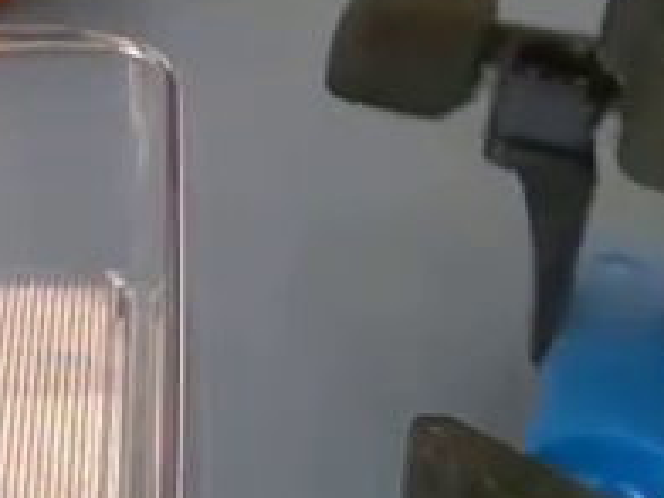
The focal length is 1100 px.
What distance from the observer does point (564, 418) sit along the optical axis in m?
0.294

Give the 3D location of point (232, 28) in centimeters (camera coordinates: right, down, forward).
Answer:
(-4.2, -8.9, 45.0)

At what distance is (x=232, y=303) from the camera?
369mm

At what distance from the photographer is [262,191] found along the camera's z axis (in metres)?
0.400

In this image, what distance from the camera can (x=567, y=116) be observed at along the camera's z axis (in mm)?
286

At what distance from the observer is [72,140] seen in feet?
1.090

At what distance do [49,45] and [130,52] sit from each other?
2.5cm

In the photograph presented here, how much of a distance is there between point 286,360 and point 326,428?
0.027 metres

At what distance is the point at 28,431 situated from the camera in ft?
1.075

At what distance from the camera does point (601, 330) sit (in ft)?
1.076

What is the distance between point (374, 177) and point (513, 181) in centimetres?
4.9

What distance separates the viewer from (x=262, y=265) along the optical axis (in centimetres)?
37.9

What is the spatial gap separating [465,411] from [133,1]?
22.1cm

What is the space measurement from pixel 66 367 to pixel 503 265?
152 mm

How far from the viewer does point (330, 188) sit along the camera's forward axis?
404 millimetres

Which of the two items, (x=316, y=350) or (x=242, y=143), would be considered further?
(x=242, y=143)

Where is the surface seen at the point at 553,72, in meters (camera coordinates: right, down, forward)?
(0.052, -0.043, 0.284)

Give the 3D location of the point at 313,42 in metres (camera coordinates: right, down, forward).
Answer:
(-0.010, -0.083, 0.450)

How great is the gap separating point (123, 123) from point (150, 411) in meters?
0.089
